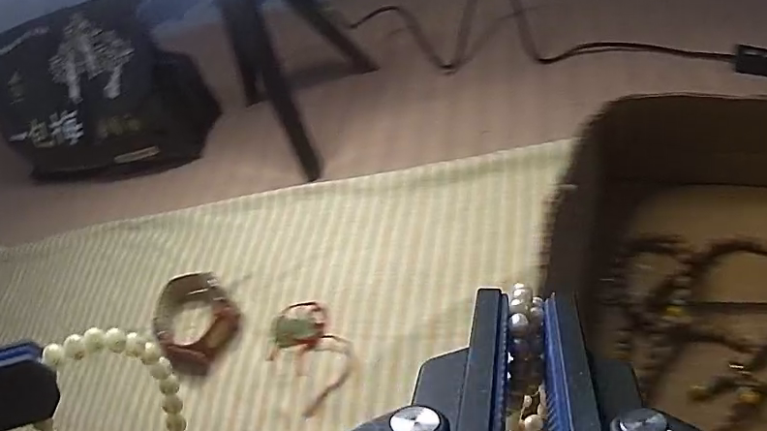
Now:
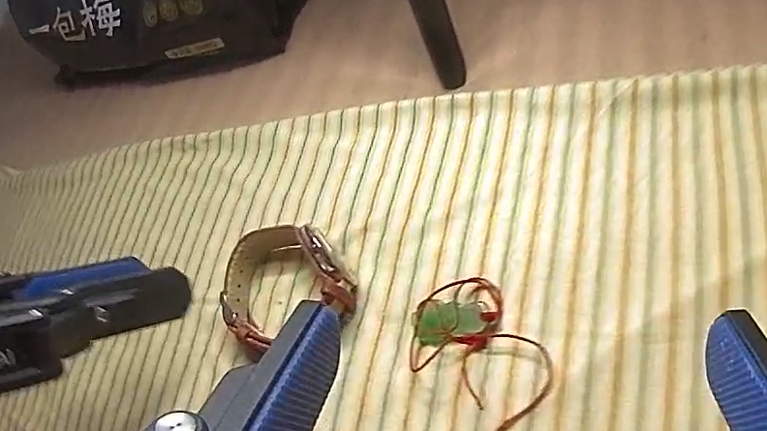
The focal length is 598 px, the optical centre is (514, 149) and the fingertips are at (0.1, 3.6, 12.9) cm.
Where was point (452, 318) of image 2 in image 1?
[296, 328]
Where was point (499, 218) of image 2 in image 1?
[329, 265]
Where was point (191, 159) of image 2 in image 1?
[135, 235]
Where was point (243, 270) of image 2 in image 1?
[169, 306]
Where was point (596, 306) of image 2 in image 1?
[384, 318]
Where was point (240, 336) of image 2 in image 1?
[166, 347]
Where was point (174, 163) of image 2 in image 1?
[123, 238]
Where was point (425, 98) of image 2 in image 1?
[289, 188]
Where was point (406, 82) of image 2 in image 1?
[281, 176]
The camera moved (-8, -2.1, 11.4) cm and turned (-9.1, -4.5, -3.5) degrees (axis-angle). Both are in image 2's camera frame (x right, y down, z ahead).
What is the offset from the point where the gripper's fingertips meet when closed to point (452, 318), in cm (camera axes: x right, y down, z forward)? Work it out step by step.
In image 1: (296, 328)
Lens distortion: too large to triangulate
Depth by eye ≈ 22.1 cm
Right of the camera ≈ -2.4 cm
Down from the camera ≈ 6.5 cm
From the fingertips = (right, down, depth) - fingertips = (-2.4, 6.5, 22.1) - (0.1, 3.6, 12.9) = (-2.5, 2.9, 9.2) cm
Between the fingers? no
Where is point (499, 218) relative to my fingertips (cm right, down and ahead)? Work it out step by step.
In image 1: (329, 265)
Lens distortion: too large to triangulate
Depth by eye ≈ 24.4 cm
Right of the camera = (x - centre x) * depth / focal length = (499 - 514) * 24.4 / 598 = -0.6 cm
Down from the camera = (y - centre y) * depth / focal length = (218 - 149) * 24.4 / 598 = 2.8 cm
From the fingertips = (right, down, depth) - fingertips = (-0.6, 2.8, 24.4) - (0.1, 3.6, 12.9) = (-0.7, -0.8, 11.5) cm
Between the fingers? no
